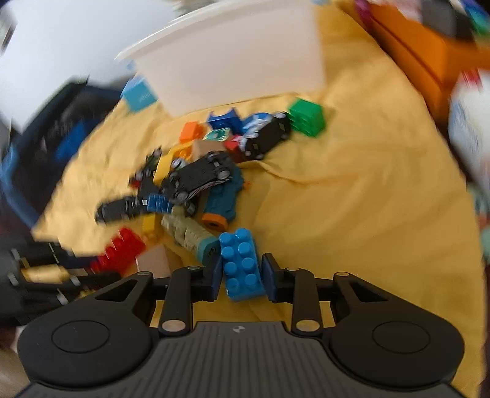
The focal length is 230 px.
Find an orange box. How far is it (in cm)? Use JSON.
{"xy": [193, 130], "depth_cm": 26.1}
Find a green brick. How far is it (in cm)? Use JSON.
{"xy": [307, 115], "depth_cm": 18.9}
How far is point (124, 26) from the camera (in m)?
0.607
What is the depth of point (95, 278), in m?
0.157
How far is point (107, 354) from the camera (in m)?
0.040
